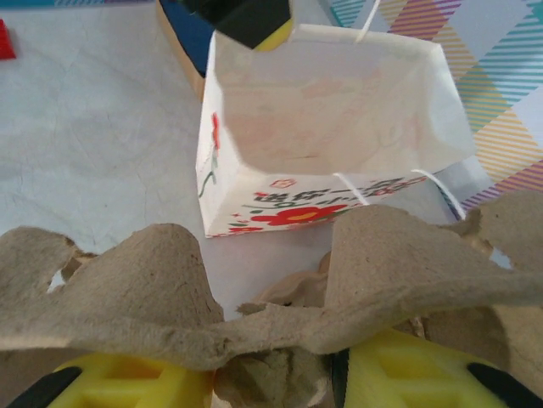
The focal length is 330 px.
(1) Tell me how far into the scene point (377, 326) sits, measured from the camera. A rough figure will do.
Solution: 6 cm.
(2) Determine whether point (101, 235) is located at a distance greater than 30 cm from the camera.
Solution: Yes.
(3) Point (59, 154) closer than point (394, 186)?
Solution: No.
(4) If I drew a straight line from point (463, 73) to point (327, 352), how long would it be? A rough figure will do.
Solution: 61 cm.
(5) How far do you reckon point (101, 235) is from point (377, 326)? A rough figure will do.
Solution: 45 cm.
